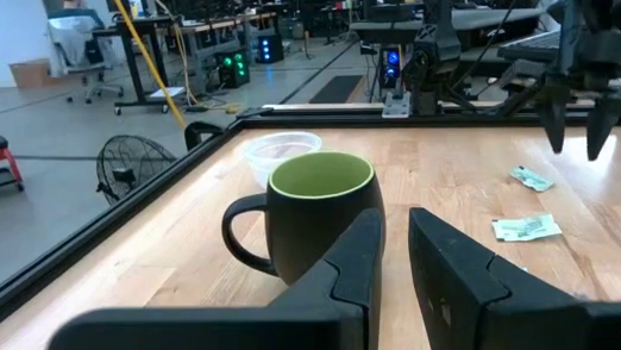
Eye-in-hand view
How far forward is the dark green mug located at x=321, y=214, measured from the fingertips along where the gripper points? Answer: About 14.6 centimeters
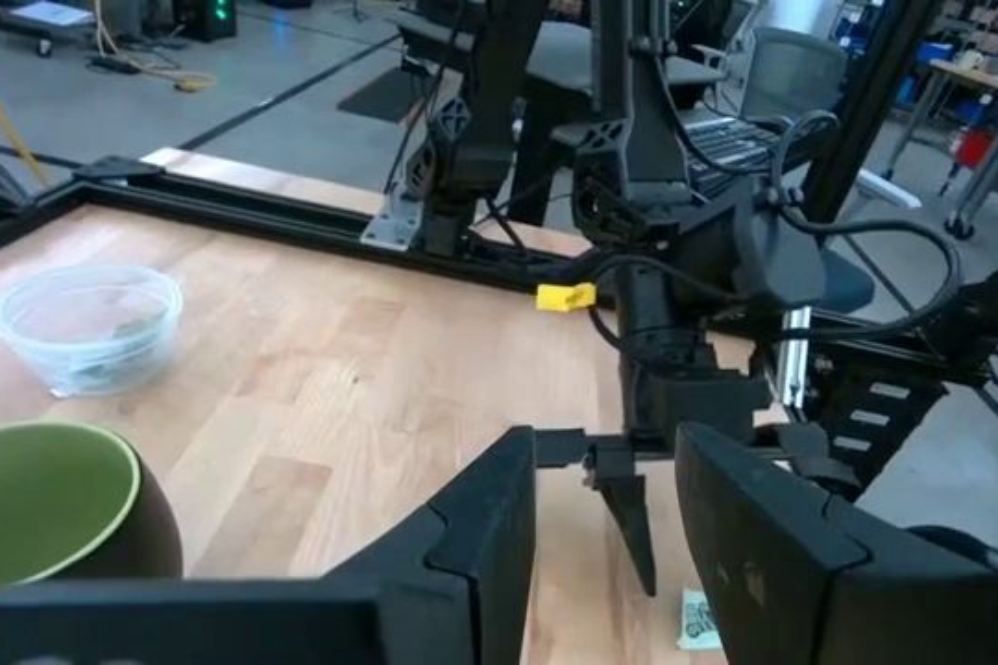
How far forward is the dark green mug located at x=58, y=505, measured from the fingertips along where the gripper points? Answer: About 12.4 centimeters
